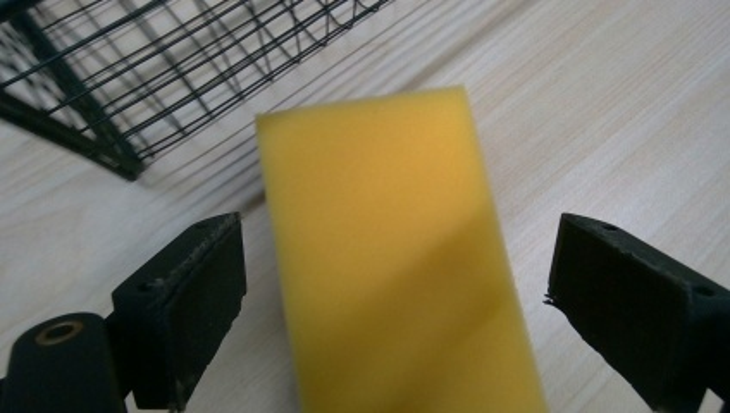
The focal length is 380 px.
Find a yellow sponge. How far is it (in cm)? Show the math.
Position in the image: (407, 326)
Endpoints: (282, 282), (501, 247)
Size in pixels = √((501 - 282)² + (282 - 247)²) = 222 px
Actual size ≈ 6.8 cm
Depth = focal length × actual size / size in pixels = 380 × 6.8 / 222 = 11.6 cm
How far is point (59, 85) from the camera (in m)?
0.139
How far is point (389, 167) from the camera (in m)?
0.117
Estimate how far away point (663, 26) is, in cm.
17.1
